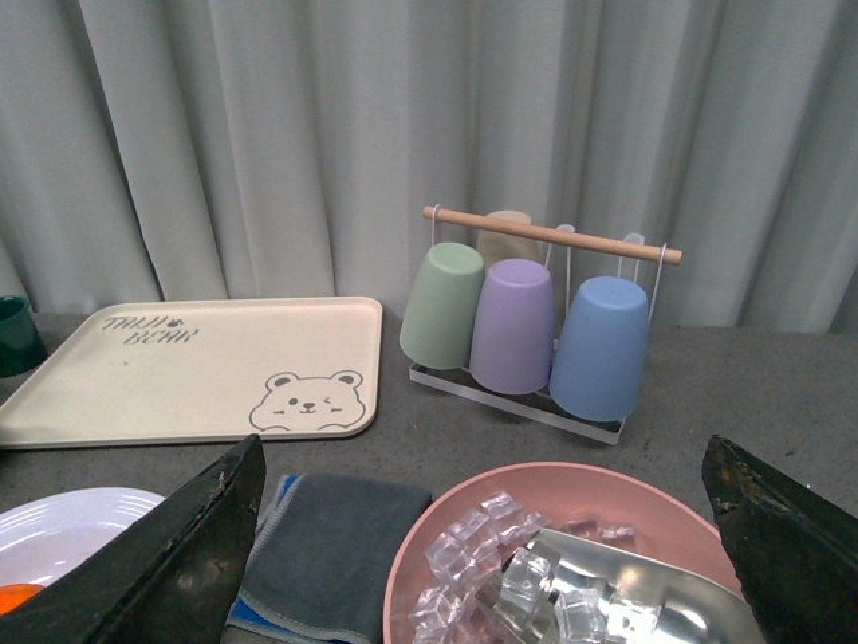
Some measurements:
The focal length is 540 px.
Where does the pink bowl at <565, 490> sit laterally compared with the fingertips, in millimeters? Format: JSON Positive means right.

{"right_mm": 76}

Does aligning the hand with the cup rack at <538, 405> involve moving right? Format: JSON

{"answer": true}

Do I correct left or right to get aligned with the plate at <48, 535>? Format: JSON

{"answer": "left"}

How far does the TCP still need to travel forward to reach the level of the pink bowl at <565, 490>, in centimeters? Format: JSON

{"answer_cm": 16}

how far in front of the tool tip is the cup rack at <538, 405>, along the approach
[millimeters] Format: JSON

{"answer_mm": 329}

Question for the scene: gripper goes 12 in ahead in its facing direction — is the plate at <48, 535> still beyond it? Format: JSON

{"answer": false}

